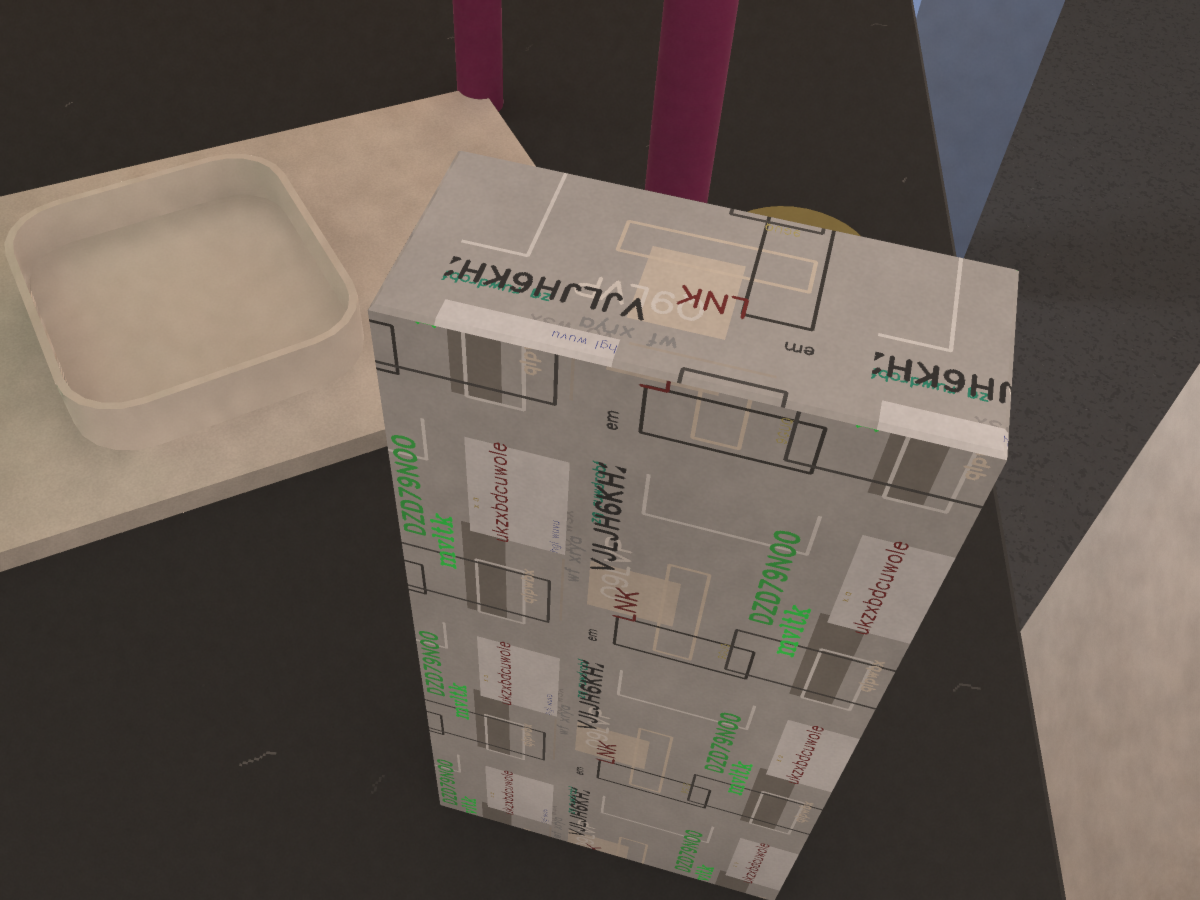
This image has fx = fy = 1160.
1. Can you estimate how far point x=831, y=331 is from the box at x=673, y=501?
3.7 cm
2. depth from camera for the box at x=673, y=501
18.5 cm
3. Point x=181, y=487 is how far from the camera?
36.8 cm
4. Distance from camera: which is greater, point x=1022, y=624 or point x=167, y=460?
point x=1022, y=624
5. Is point x=1171, y=248 further away from the camera than point x=831, y=331?
yep
6. Point x=1023, y=319 is less than 400 cm from camera, true?
yep
7. Point x=176, y=329 is how far from point x=1023, y=319?
154.9 cm
